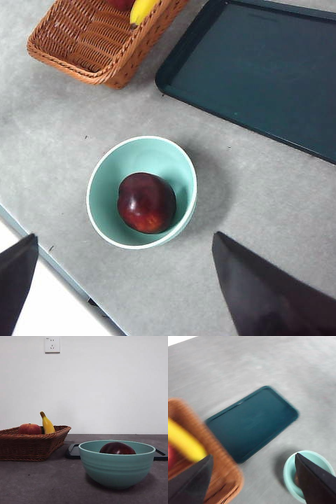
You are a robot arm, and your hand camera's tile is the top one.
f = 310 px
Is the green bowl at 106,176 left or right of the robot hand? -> For the green bowl at 106,176, it's left.
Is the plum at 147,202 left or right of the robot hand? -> For the plum at 147,202, it's right.
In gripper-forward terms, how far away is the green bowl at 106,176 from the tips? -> That'd be 9.0in.
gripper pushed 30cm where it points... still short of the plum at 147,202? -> no
